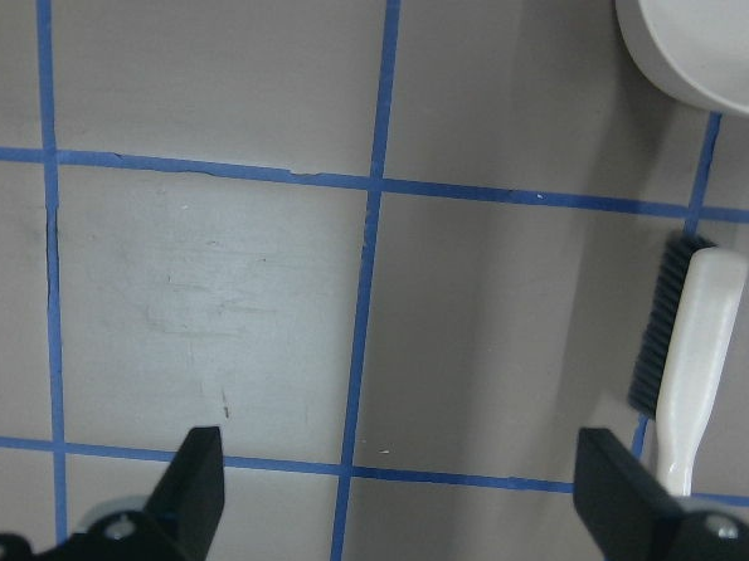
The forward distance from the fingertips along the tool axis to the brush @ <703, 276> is 24.6 cm.
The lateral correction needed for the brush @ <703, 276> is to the right.
